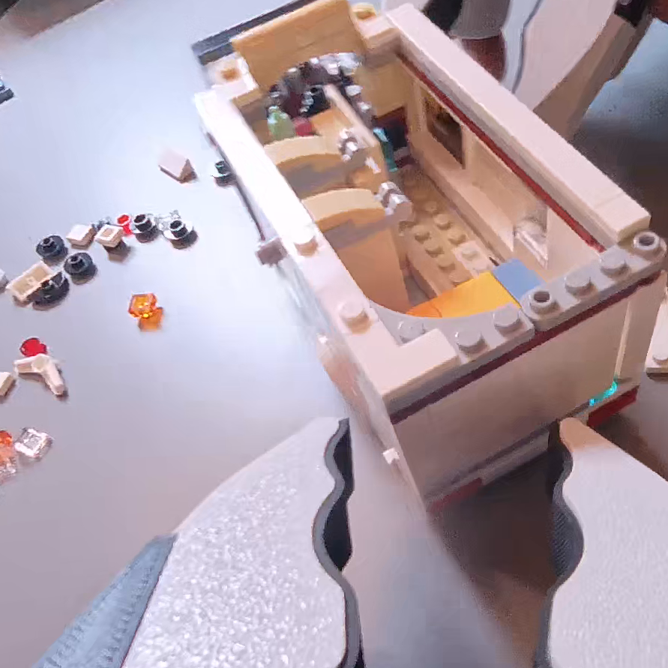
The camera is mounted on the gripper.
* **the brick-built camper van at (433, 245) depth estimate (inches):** 6.8
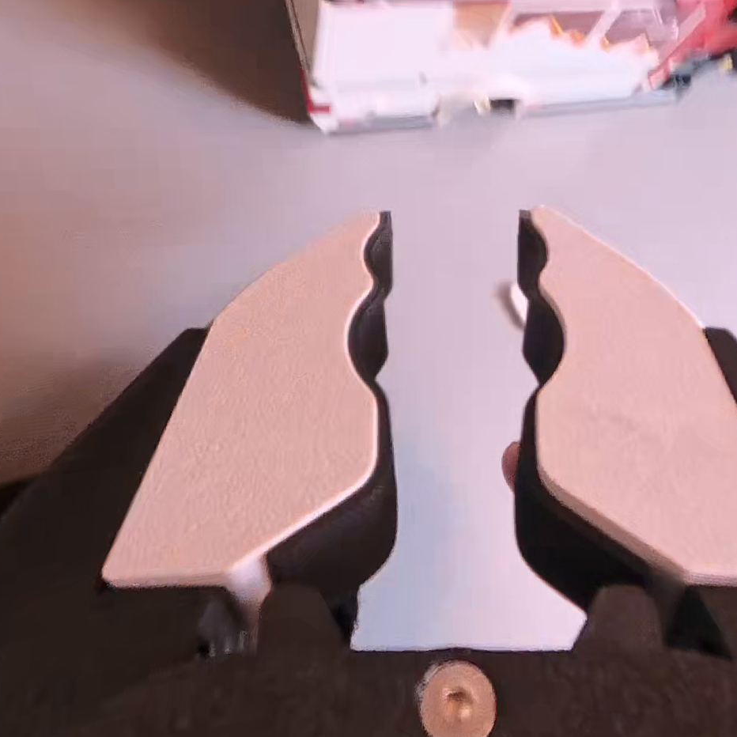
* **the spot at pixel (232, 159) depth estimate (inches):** 7.4
